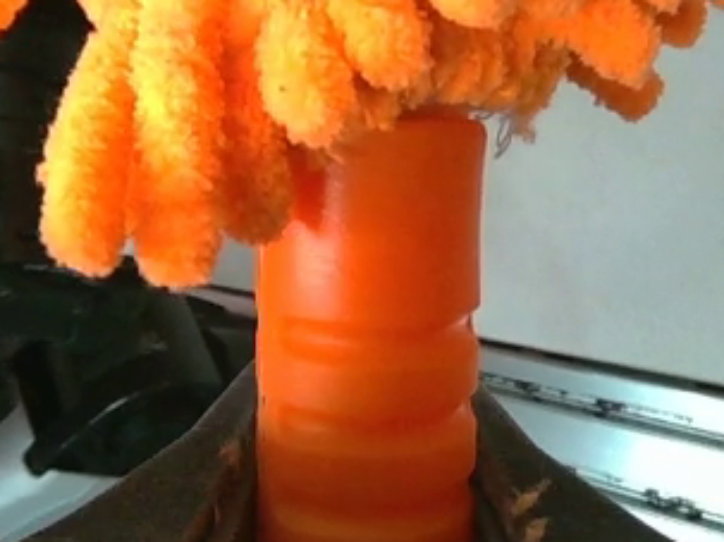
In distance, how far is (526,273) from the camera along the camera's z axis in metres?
0.409

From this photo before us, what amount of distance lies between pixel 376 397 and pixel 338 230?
18mm

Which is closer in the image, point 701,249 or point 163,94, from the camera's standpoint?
point 163,94

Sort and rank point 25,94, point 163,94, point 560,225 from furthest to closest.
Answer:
point 560,225
point 25,94
point 163,94

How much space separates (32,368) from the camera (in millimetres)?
370

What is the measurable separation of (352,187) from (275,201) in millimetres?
11

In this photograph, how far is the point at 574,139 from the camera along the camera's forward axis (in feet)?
1.317

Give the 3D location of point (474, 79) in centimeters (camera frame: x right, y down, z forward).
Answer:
(1.1, -1.8, 8.9)

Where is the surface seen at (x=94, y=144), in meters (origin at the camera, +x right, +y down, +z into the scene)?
(-0.023, -0.011, 0.082)

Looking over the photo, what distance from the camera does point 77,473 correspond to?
1.222ft

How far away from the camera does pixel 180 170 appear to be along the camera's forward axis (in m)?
0.079

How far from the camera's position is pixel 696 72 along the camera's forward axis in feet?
1.211

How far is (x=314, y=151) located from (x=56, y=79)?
22.8 cm

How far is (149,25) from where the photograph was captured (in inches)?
3.22

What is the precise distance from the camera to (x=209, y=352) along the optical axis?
41.2 cm

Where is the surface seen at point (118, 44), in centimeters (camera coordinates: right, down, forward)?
(-2.2, -2.0, 8.5)

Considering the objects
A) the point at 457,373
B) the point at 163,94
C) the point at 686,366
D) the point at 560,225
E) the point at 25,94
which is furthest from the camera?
the point at 560,225

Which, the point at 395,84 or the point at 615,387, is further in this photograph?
the point at 615,387

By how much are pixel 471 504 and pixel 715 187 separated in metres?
0.293

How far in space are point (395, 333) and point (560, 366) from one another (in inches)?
12.24

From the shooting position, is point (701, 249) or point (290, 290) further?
point (701, 249)

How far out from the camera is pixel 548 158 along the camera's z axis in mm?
408

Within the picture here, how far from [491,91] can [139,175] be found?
1.35 inches
